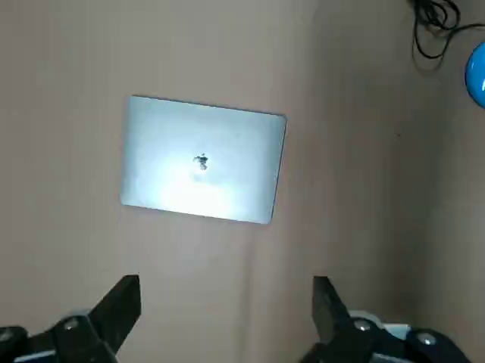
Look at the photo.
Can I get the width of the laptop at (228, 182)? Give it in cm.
21.7 centimeters

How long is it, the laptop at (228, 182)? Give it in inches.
12.1 inches

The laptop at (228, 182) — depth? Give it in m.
0.584 meters

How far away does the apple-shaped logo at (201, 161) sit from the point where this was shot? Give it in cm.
58.0 centimeters

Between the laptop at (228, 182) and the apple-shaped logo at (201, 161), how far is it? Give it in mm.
68 millimeters

